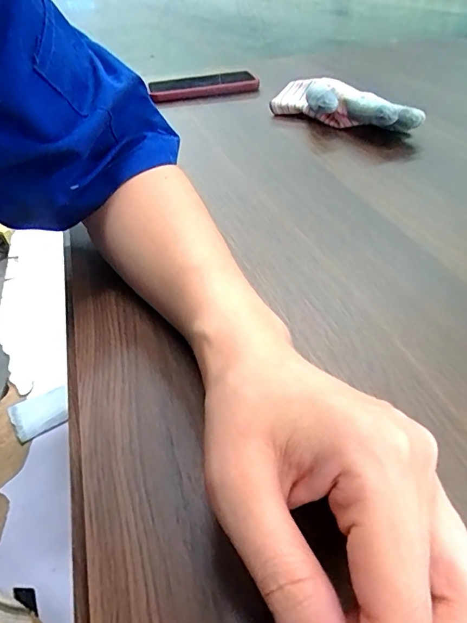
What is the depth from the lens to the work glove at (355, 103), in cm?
50.3
